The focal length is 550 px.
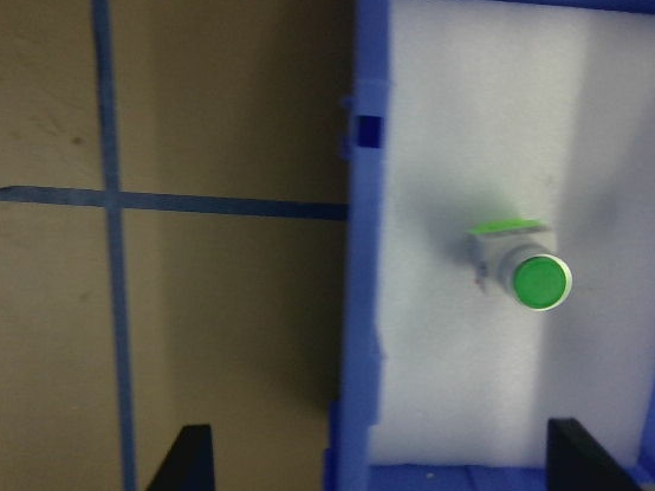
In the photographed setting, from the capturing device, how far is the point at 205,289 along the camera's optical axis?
13.34 inches

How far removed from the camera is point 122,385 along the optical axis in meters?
0.359

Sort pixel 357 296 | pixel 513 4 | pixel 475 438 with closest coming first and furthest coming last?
pixel 357 296 → pixel 513 4 → pixel 475 438

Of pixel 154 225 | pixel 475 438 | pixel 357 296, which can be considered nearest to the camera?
pixel 357 296

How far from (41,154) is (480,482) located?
33.7cm

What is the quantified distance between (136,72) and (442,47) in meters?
0.168

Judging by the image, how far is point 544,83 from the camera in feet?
0.966

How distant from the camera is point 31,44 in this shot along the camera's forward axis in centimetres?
29.7

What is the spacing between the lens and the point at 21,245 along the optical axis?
13.07 inches

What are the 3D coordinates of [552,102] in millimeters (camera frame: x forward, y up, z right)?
(297, 79, 124)

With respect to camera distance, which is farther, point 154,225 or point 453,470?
point 453,470

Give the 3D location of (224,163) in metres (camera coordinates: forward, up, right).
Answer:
(0.315, 0.047, -0.060)

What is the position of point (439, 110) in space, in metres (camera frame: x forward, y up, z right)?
(0.299, 0.074, 0.062)

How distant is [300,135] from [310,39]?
0.052 m

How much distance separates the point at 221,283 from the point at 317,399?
3.91 inches

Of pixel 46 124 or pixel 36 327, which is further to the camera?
pixel 36 327

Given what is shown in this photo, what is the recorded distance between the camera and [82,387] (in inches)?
14.18

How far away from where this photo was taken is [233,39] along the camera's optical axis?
0.968 ft

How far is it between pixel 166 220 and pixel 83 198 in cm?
4.9

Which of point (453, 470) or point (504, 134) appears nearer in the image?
point (504, 134)

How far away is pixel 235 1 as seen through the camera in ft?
0.948

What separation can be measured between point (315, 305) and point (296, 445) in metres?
0.102

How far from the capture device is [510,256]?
289mm
